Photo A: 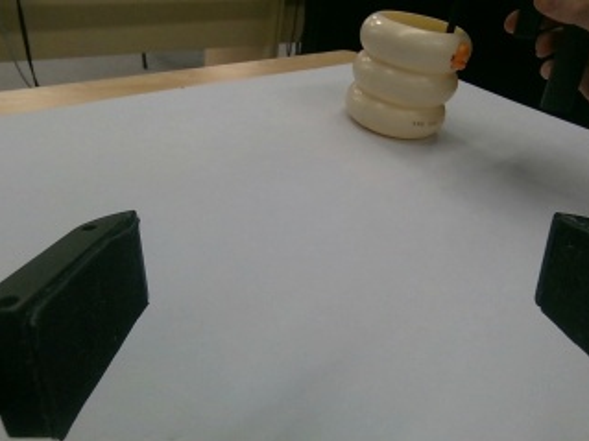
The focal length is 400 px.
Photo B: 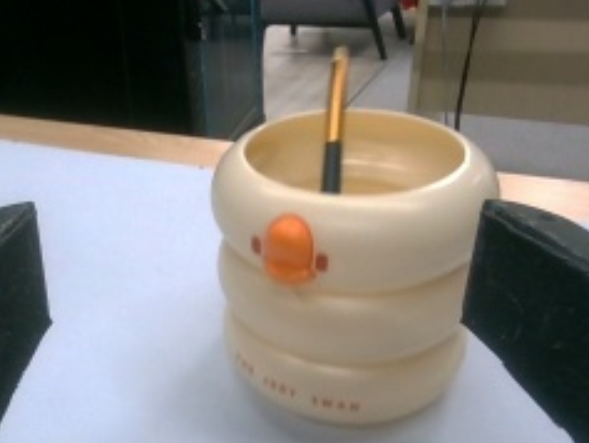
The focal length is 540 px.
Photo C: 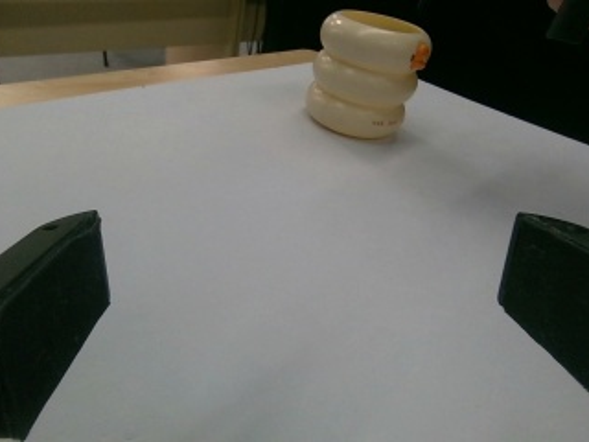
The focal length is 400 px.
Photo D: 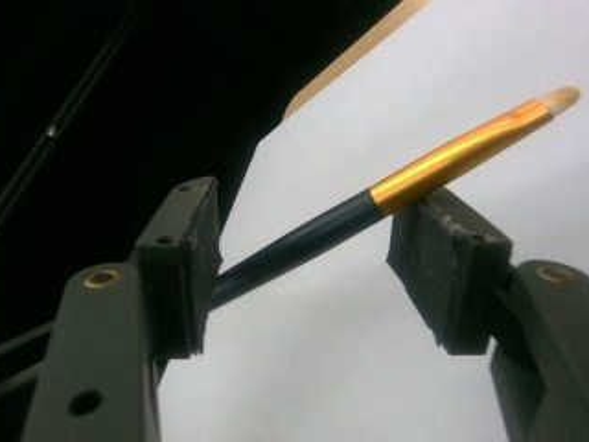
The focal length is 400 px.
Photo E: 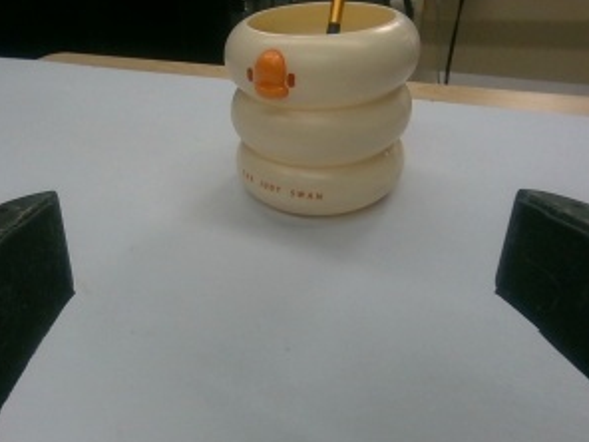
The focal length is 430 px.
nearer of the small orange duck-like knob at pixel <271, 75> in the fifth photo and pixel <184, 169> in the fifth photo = small orange duck-like knob at pixel <271, 75> in the fifth photo
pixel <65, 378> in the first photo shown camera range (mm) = 64
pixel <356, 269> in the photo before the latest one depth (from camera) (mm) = 268
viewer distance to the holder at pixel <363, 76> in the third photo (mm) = 362
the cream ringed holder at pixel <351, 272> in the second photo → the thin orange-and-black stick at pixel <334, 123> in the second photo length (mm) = 75
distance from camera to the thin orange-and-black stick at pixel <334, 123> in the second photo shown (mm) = 220
